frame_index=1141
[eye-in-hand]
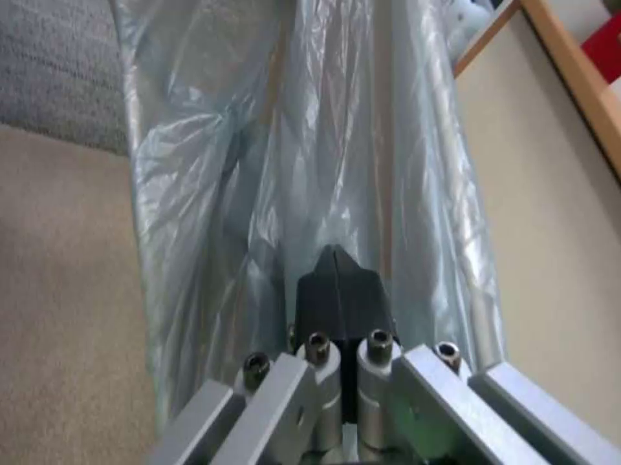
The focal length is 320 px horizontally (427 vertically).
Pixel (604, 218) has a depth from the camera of 274 mm.
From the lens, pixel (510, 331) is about 334 mm away.
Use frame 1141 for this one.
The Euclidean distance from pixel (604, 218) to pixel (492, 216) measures 101 mm.
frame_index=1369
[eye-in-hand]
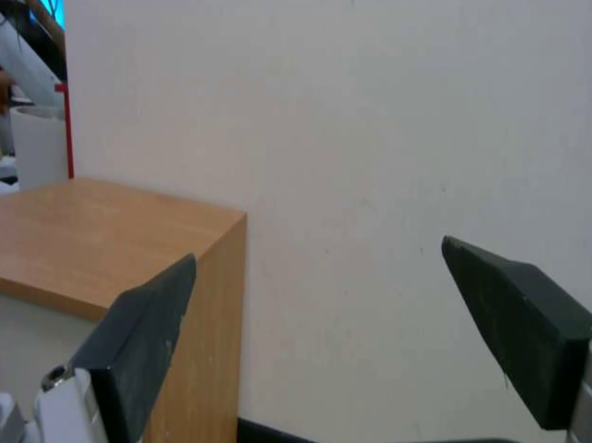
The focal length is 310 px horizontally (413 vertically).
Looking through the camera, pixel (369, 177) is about 593 mm away.
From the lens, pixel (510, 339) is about 92 mm away.
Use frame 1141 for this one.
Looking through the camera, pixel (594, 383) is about 271 mm away.
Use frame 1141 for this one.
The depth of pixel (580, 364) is 280 mm.
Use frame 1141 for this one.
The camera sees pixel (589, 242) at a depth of 281 mm.
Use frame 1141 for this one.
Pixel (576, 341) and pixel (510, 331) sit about 58 mm from each other.
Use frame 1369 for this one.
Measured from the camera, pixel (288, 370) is 716 mm away.
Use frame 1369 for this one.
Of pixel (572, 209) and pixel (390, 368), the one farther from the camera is pixel (390, 368).
